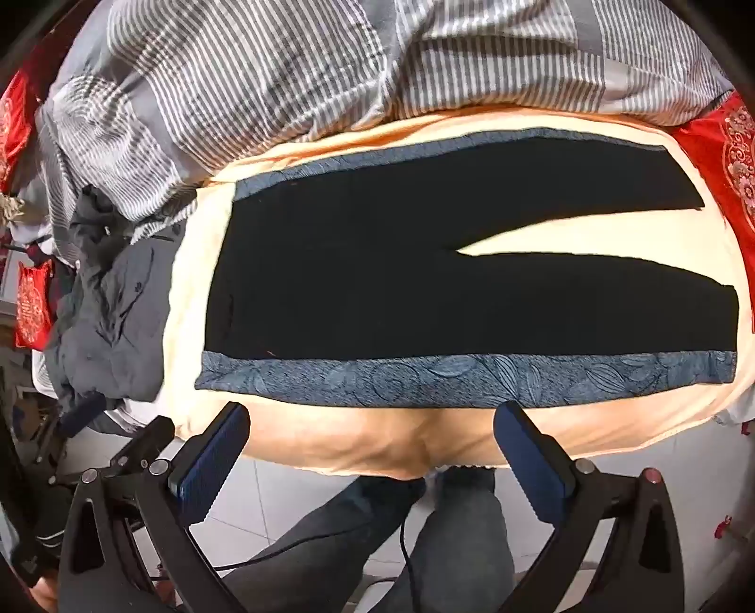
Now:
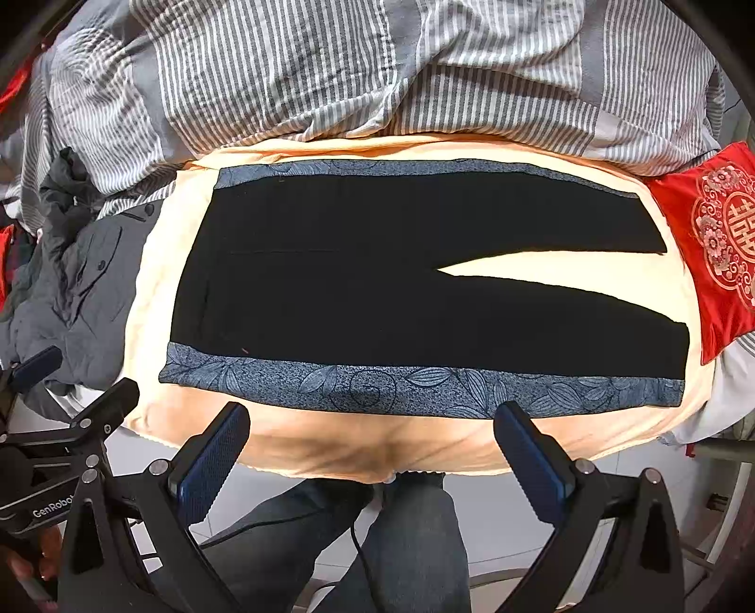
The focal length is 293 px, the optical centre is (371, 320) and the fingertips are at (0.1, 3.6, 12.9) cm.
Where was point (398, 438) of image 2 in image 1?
[429, 431]
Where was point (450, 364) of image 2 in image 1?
[476, 351]
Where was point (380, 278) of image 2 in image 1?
[395, 267]
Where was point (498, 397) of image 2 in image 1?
[531, 383]
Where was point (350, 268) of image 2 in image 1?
[365, 260]
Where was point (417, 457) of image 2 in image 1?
[451, 450]
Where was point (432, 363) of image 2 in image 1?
[455, 352]
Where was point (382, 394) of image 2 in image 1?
[405, 387]
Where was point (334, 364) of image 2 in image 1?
[354, 359]
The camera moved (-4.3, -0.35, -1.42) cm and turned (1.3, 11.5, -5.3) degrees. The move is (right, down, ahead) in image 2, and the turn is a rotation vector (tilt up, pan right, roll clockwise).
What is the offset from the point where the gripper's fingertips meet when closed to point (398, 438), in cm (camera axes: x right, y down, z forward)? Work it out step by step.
In image 1: (429, 431)
Lens distortion: small
With the camera's turn undone = (429, 431) rotated by (-1.3, -11.5, 5.3) degrees = (359, 439)
Parallax in x = 359 − 398 = -39 px
Pixels from centre = 359 − 371 = -12 px
Depth = (focal length × move right − pixels from centre × move ahead) / parallax = (293 × (-4.3) − (-12) × (-1.42)) / (-39) = (-1259.9 − 17.04) / (-39) = -1276.94 / (-39) = 32.7 cm
Right of the camera ≈ 3.2 cm
Down from the camera ≈ 14.0 cm
Offset = (right, down, depth) − fingertips = (3.2, 14.0, 32.7) − (0.1, 3.6, 12.9) = (3.1, 10.4, 19.8) cm
Between the fingers? no
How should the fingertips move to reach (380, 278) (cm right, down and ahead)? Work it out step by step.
In image 1: (395, 267)
Lens distortion: small
With the camera's turn undone = (395, 267) rotated by (-1.3, -11.5, 5.3) degrees = (341, 273)
Parallax in x = 341 − 380 = -39 px
Pixels from centre = 341 − 371 = -30 px
Depth = (focal length × move right − pixels from centre × move ahead) / parallax = (293 × (-4.3) − (-30) × (-1.42)) / (-39) = (-1259.9 − 42.6) / (-39) = -1302.5 / (-39) = 33.4 cm
Right of the camera ≈ 0.9 cm
Down from the camera ≈ -4.9 cm
Offset = (right, down, depth) − fingertips = (0.9, -4.9, 33.4) − (0.1, 3.6, 12.9) = (0.8, -8.5, 20.5) cm
Between the fingers? no
